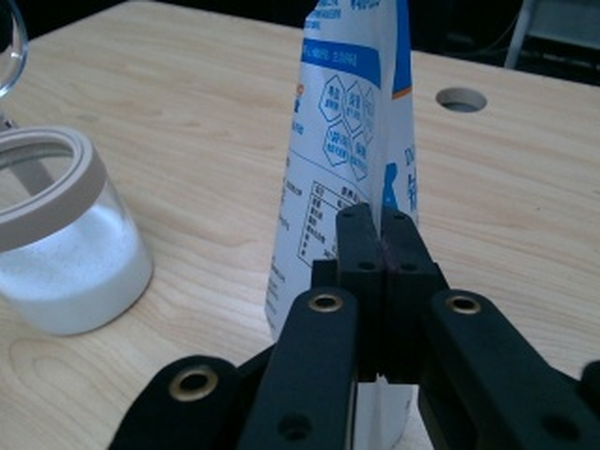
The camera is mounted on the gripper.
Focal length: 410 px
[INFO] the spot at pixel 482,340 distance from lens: 6.2 cm
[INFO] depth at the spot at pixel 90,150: 21.4 cm
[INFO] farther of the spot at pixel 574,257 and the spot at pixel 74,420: the spot at pixel 574,257
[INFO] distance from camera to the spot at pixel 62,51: 54.0 cm
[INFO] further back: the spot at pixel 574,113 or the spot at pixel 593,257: the spot at pixel 574,113
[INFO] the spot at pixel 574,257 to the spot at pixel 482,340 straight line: 23.9 cm
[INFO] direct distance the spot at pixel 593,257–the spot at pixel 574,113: 18.1 cm
